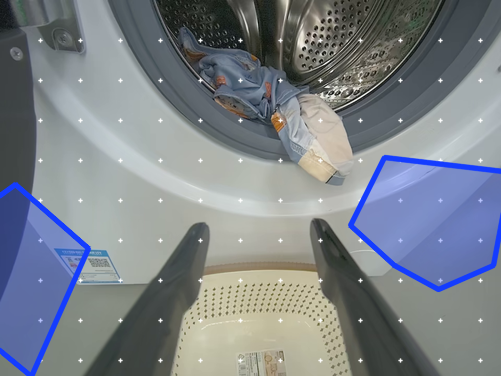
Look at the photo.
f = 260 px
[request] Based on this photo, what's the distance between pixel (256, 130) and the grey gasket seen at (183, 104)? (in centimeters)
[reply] 7.8cm
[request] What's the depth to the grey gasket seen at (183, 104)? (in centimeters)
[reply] 23.1cm
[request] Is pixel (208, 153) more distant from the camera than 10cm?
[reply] Yes
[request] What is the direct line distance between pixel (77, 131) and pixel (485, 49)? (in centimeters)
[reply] 37.1cm
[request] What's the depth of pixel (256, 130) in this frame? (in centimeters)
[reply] 27.1cm
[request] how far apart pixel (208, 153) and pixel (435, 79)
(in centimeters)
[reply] 24.1cm
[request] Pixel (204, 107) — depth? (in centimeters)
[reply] 23.7cm
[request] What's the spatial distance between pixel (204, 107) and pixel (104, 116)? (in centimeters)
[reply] 8.6cm
